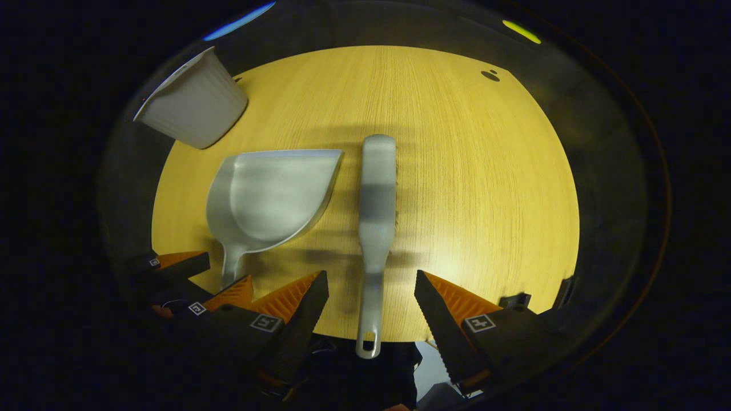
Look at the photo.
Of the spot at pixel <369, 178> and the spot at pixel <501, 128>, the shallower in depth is the spot at pixel <369, 178>.
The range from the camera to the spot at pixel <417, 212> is 21.3 centimetres.
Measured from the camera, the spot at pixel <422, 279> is 13.6 centimetres away.
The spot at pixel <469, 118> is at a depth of 23.0 centimetres.
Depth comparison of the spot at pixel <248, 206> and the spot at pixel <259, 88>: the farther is the spot at pixel <259, 88>.
